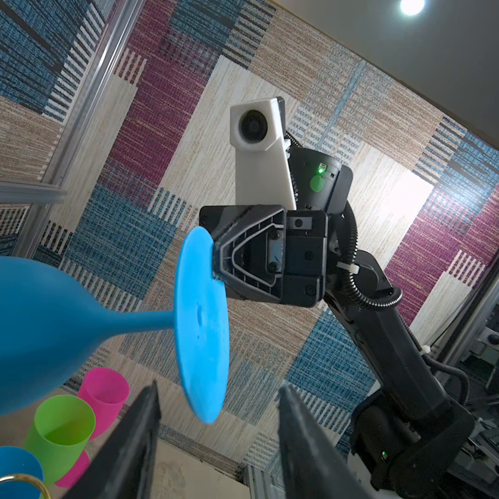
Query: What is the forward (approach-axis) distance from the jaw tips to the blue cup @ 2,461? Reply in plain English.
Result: The forward distance from the fingertips along the approach axis to the blue cup @ 2,461 is 129 mm.
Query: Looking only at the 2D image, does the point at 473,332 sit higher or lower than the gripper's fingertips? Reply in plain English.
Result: In the 2D image, the point at 473,332 appears higher than the gripper's fingertips.
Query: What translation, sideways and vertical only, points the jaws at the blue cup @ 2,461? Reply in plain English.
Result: The in-plane displacement between the gripper axis and the blue cup @ 2,461 amounts to 254 mm to the left and 282 mm down.
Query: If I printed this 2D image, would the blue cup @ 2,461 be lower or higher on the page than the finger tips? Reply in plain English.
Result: In the 2D image, the blue cup @ 2,461 appears lower than the finger tips.
